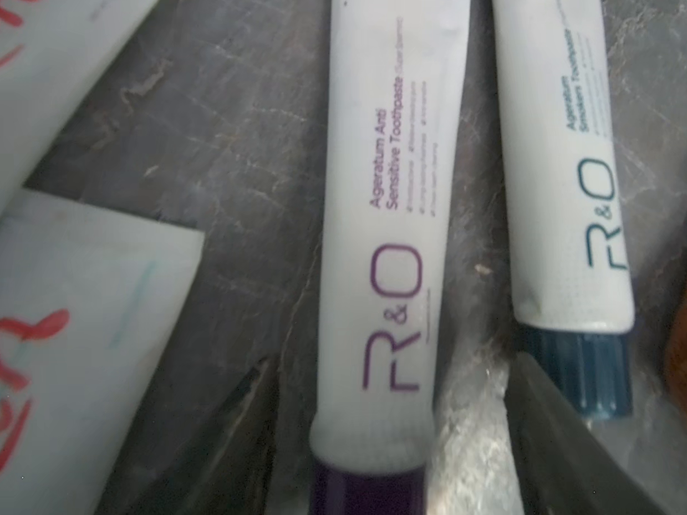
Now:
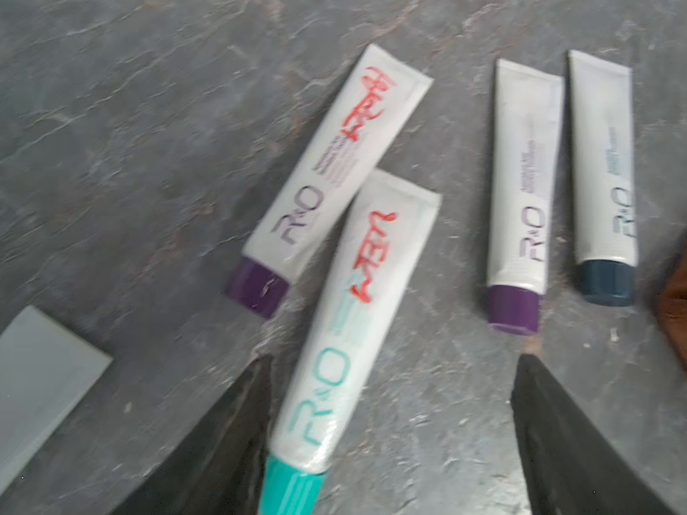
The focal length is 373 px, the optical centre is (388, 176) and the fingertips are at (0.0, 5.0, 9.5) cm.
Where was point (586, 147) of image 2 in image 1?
[522, 75]
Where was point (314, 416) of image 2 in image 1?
out of view
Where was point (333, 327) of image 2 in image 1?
out of view
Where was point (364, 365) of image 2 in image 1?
out of view
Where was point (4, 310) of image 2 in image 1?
out of view
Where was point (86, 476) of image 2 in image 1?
out of view
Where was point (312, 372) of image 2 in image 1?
out of view
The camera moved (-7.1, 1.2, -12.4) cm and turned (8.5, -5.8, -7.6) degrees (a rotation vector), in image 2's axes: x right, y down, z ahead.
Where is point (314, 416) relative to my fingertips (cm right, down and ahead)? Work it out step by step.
Match in image 1: out of view, so can't triangulate
Depth ≈ 16.1 cm
Right of the camera ≈ -3.2 cm
Down from the camera ≈ 9.7 cm
From the fingertips = (right, down, depth) − fingertips = (-3.2, 9.7, 16.1) − (0.0, 5.0, 9.5) = (-3.2, 4.7, 6.6) cm
Between the fingers? no
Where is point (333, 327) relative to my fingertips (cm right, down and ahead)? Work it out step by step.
Match in image 1: out of view, so can't triangulate
Depth ≈ 17.6 cm
Right of the camera ≈ -2.6 cm
Down from the camera ≈ 6.7 cm
From the fingertips = (right, down, depth) − fingertips = (-2.6, 6.7, 17.6) − (0.0, 5.0, 9.5) = (-2.6, 1.7, 8.1) cm
Between the fingers? no
